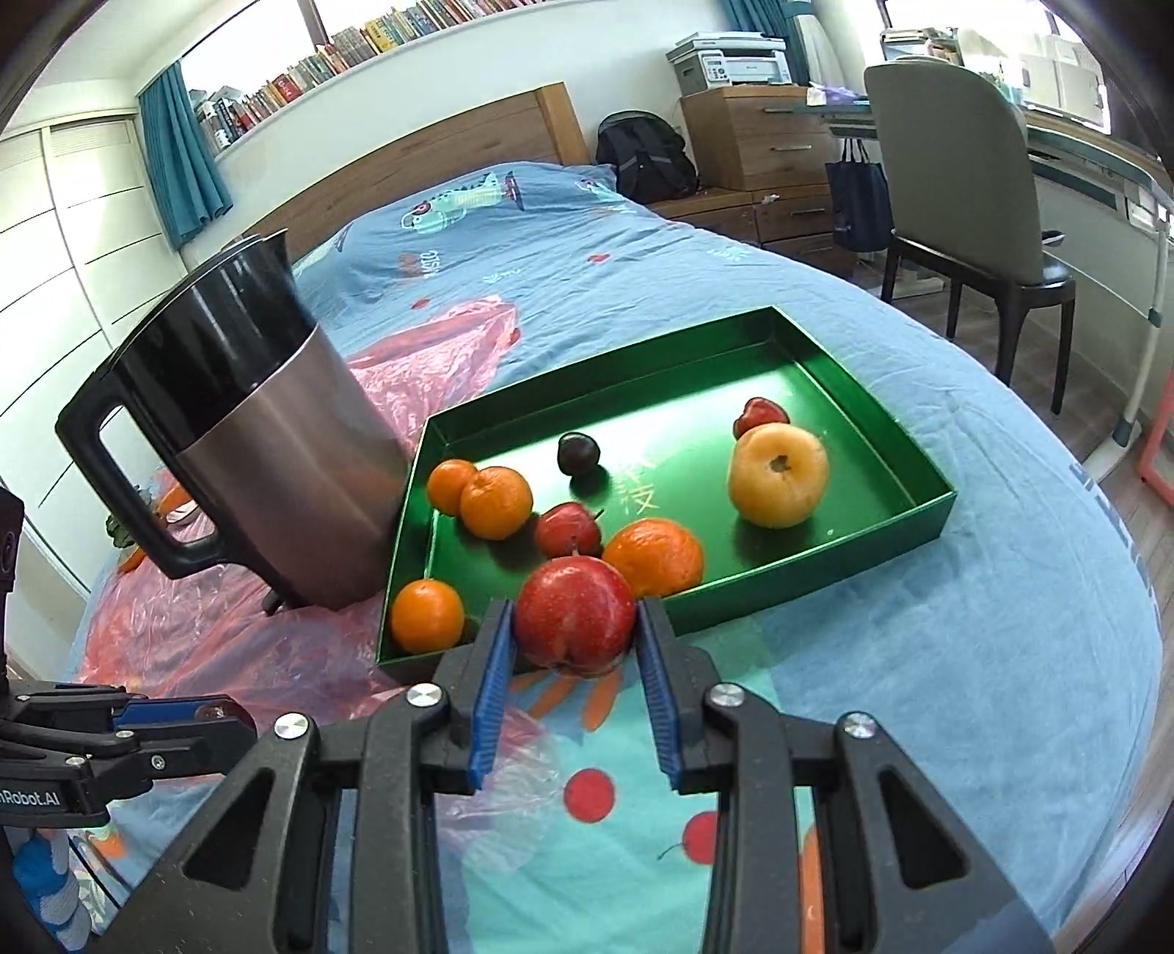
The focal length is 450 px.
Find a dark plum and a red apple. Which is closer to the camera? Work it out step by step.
Dark plum: at (578, 452), depth ≈ 28.0 cm
Red apple: at (574, 621), depth ≈ 10.5 cm
Comparison: 10.5 < 28.0
Closer to the camera: red apple
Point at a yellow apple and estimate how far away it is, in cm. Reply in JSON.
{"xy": [778, 474], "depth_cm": 19.5}
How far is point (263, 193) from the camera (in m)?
1.236
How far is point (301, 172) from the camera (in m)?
1.236
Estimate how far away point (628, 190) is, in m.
1.365
